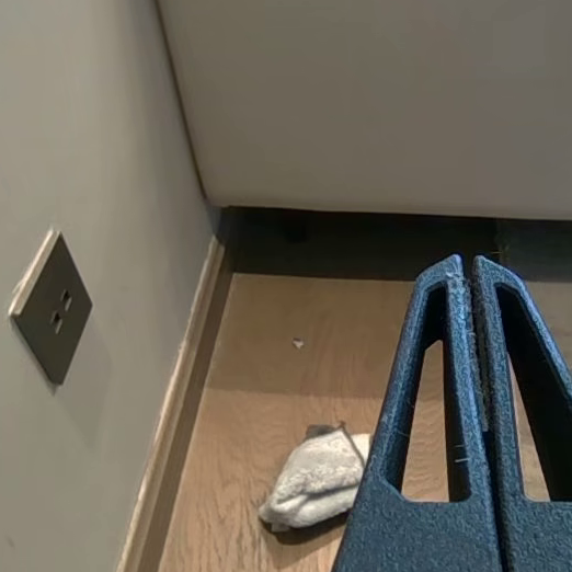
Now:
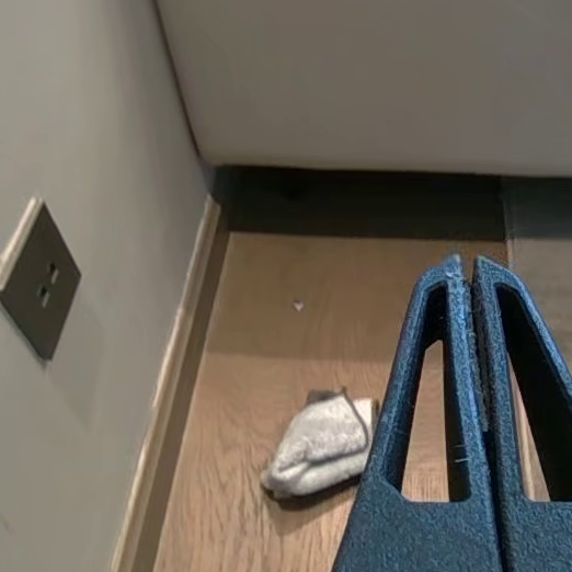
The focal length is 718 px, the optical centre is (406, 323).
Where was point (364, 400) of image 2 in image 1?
[362, 434]
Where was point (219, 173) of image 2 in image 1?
[224, 215]
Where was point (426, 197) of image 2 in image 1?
[424, 240]
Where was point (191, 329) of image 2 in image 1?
[193, 364]
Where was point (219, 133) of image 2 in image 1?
[225, 172]
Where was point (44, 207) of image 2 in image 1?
[60, 238]
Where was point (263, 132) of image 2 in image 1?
[268, 175]
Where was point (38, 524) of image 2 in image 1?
[43, 547]
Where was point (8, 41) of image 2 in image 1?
[35, 82]
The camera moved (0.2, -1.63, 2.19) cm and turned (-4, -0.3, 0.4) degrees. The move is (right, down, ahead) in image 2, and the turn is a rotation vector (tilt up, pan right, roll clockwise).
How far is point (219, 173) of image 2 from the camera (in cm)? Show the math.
In image 1: (224, 215)
Lens distortion: small
With the camera's turn undone = (224, 215) rotated by (4, 0.3, -0.4) degrees = (225, 165)
Parallax in y = 165 - 173 = -8 px, too small to triangulate
Depth by eye ≈ 100.5 cm
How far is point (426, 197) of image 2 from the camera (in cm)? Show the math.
In image 1: (424, 240)
Lens distortion: small
With the camera's turn undone = (424, 240) rotated by (4, 0.3, -0.4) degrees = (427, 189)
Parallax in y = 189 - 197 = -8 px, too small to triangulate
Depth by eye ≈ 108.1 cm
